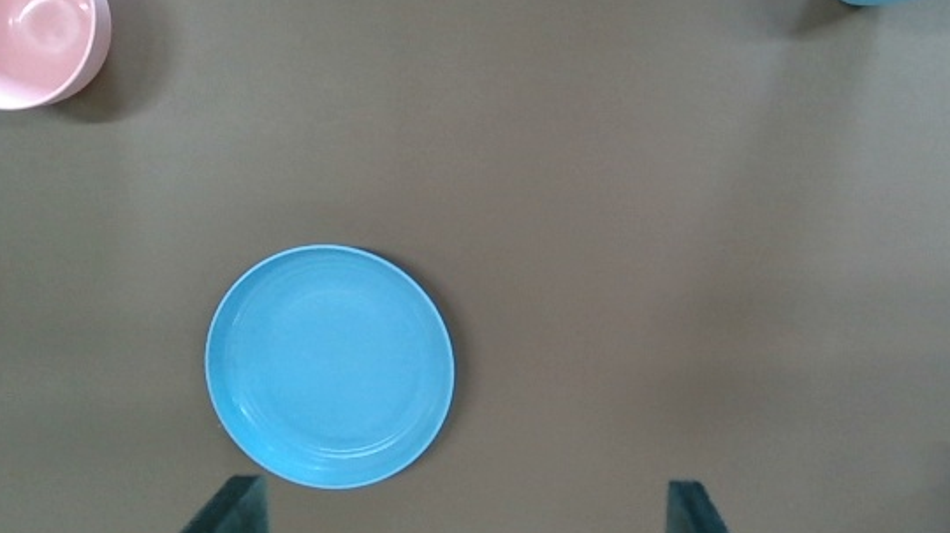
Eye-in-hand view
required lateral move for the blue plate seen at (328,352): left
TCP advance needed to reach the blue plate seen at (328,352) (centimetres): 38.9
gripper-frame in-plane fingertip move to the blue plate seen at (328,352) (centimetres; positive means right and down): (-14.1, 7.0)
